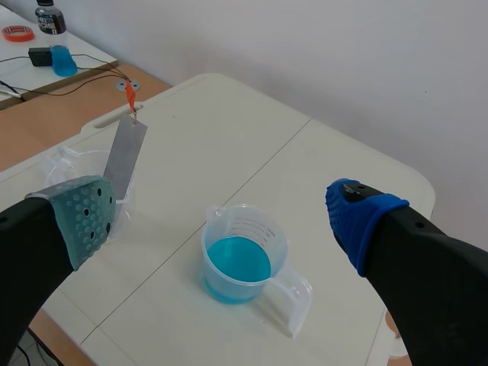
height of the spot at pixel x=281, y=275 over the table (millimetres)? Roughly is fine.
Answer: 71
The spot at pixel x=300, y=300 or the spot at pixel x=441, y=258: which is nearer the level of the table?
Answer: spot at pixel x=300, y=300
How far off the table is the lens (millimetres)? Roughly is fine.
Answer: 345
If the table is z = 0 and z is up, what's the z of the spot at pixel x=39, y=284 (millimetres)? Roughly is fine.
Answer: 254
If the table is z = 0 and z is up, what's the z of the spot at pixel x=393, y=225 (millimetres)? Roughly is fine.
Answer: 281
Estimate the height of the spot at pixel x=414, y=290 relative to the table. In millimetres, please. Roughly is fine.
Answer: 277
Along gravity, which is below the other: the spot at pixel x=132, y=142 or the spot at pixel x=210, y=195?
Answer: spot at pixel x=210, y=195
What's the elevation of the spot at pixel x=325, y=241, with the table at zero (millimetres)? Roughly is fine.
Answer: 0
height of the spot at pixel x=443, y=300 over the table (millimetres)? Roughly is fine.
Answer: 285
